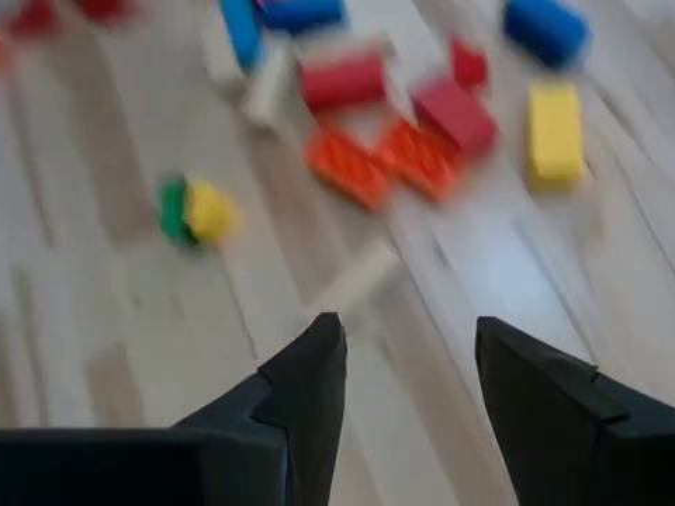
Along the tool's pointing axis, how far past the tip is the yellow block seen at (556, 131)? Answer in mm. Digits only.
207

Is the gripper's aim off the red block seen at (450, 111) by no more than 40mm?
no

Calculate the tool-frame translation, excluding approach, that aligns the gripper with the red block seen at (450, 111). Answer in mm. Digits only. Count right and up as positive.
[+42, +39]

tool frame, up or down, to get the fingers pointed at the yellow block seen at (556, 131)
up

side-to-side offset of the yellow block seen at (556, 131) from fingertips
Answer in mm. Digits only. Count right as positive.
+107

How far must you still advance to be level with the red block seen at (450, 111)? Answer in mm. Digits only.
229

